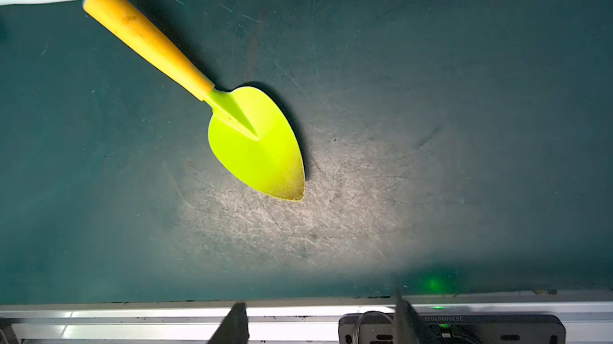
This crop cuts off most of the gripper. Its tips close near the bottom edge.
How far forward must the end effector still travel before its fingertips come level with the lime-green shovel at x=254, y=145? In cm, please. Round it. 18
gripper has to go left to reach the lime-green shovel? Return a boolean. true
